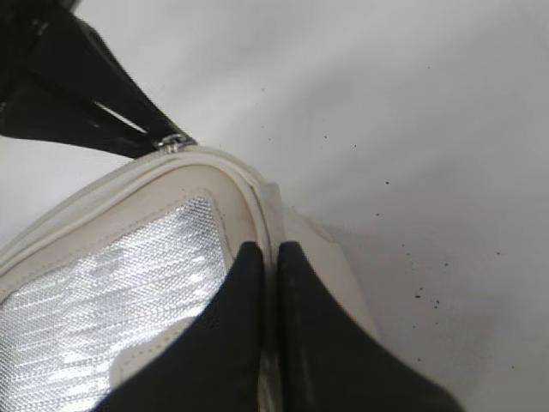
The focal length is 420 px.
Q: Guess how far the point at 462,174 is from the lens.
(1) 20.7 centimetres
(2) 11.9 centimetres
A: (1)
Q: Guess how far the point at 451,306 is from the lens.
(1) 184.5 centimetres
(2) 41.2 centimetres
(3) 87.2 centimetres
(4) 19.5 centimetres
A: (4)
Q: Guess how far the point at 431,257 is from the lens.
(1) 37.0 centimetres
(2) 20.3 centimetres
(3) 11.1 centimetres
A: (2)
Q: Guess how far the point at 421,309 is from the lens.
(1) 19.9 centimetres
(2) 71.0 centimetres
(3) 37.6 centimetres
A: (1)
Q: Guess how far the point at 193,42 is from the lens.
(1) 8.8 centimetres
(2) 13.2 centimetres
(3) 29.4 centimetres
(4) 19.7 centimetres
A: (3)
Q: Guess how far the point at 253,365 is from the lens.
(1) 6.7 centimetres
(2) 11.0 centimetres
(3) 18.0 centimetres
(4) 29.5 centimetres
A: (1)
